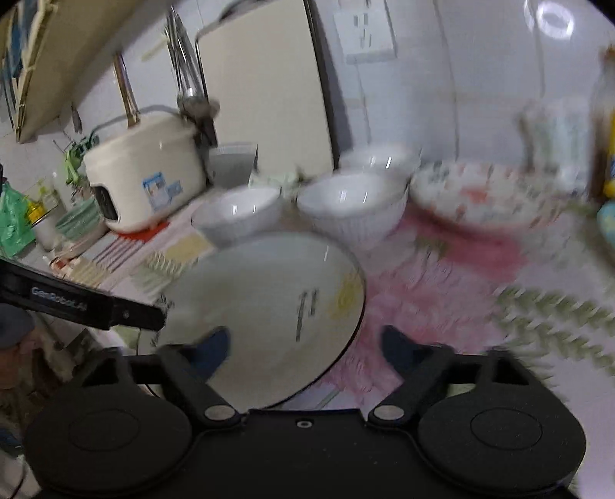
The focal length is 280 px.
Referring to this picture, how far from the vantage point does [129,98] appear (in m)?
0.647

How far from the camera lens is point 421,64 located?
0.328m

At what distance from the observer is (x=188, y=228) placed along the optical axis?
0.476 m

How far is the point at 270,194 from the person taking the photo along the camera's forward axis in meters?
0.363

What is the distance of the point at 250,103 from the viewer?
47.6cm

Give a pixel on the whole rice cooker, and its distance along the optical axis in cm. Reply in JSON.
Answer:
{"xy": [147, 173], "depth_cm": 47.8}

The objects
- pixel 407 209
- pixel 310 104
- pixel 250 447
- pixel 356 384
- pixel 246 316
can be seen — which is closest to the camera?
pixel 250 447

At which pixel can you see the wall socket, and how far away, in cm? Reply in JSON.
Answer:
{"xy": [364, 37], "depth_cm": 33.4}

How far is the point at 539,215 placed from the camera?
0.889ft

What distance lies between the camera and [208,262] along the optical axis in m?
0.304

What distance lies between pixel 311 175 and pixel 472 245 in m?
0.309

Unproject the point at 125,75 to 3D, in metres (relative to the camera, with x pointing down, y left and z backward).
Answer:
(-0.585, 0.543, -0.605)

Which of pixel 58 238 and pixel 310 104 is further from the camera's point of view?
pixel 58 238

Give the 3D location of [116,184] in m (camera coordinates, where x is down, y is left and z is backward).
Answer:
(-0.157, 0.359, -0.452)

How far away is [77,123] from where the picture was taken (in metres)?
0.905

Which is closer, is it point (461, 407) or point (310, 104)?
point (461, 407)

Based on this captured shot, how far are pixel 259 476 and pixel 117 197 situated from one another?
1.911ft

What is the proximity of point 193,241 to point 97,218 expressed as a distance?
42.3 cm

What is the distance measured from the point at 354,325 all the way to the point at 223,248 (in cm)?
19.4
